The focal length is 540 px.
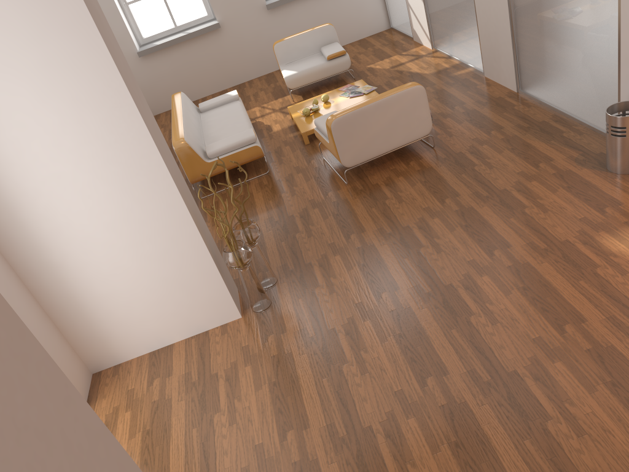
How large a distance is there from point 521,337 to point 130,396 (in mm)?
2432

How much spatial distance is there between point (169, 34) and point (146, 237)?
6278mm

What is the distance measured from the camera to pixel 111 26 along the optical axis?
814 cm

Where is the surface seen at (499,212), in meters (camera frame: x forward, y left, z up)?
(3.96, -1.35, 0.17)

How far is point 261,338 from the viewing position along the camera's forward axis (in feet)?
11.8

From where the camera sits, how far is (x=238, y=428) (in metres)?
3.04

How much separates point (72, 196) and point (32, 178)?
0.22 m

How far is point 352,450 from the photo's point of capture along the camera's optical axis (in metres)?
2.71

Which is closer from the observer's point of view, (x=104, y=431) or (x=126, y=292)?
(x=104, y=431)

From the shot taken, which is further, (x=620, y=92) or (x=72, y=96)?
(x=620, y=92)

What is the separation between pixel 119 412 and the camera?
3.44 metres

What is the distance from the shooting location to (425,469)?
2518mm

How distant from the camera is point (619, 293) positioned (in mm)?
3023

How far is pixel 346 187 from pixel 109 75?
8.24 feet

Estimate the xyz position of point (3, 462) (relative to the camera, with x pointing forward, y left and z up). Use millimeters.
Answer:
(926, 528, -385)

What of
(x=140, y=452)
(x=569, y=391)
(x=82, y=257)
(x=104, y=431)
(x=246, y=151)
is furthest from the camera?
(x=246, y=151)

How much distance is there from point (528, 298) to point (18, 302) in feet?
9.91

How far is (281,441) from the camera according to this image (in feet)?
9.47

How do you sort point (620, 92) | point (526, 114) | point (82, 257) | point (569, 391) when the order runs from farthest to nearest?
point (526, 114)
point (620, 92)
point (82, 257)
point (569, 391)

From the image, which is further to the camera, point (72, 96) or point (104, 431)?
point (72, 96)

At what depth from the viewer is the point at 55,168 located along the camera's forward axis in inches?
121

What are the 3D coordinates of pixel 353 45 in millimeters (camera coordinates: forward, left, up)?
(8772, -628, 3061)

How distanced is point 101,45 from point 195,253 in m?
1.35
